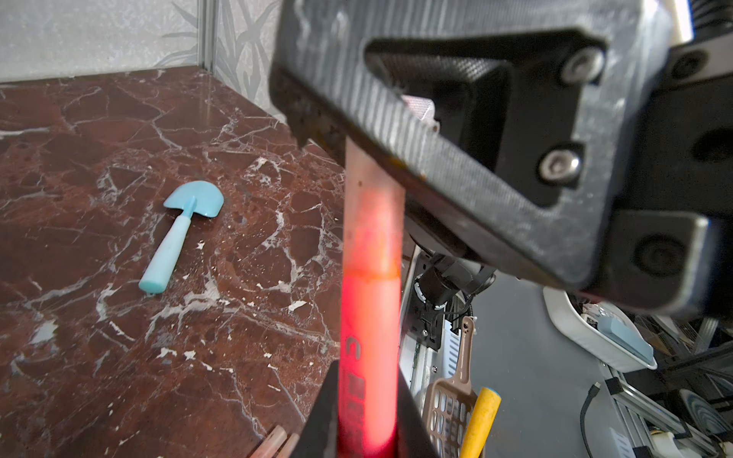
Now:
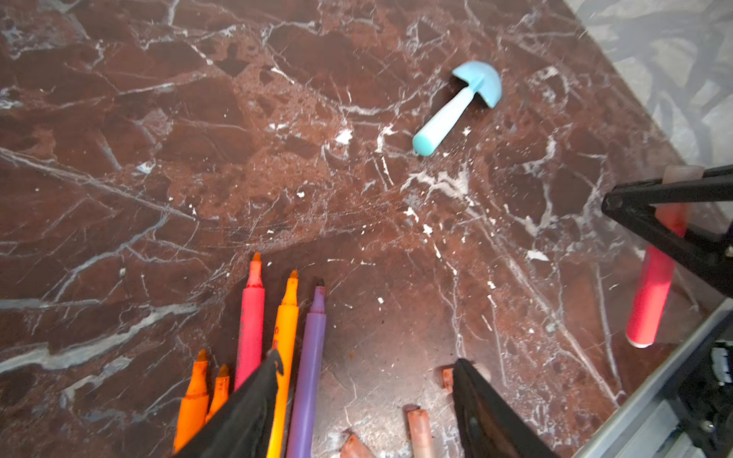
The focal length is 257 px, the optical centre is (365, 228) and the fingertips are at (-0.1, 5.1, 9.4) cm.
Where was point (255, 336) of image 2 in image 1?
out of view
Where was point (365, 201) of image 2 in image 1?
[102, 379]
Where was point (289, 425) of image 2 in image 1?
out of view
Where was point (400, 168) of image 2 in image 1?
[137, 319]
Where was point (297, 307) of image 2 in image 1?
out of view
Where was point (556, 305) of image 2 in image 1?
[322, 330]
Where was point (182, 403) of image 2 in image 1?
out of view
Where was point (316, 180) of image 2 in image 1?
[15, 405]
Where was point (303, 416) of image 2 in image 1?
out of view
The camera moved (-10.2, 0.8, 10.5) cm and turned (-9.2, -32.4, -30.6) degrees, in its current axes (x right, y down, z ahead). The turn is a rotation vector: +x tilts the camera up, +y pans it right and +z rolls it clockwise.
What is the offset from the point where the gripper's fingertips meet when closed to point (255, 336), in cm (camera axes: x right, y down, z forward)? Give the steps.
Same point in image 1: out of view, so can't triangulate
Estimated depth ≈ 18.1 cm
Right of the camera ≈ -7.7 cm
Down from the camera ≈ 7.1 cm
Offset = (right, down, depth) - fingertips = (-7.7, 7.1, 18.1) - (-0.1, 5.1, 9.4) = (-7.6, 2.0, 8.7) cm
Between the fingers? no
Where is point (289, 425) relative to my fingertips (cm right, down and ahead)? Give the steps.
Same point in image 1: out of view, so can't triangulate
Estimated depth ≈ 18.0 cm
Right of the camera ≈ -5.3 cm
Down from the camera ≈ 12.9 cm
Offset = (right, down, depth) - fingertips = (-5.3, 12.9, 18.0) - (-0.1, 5.1, 9.4) = (-5.2, 7.8, 8.6) cm
Between the fingers? no
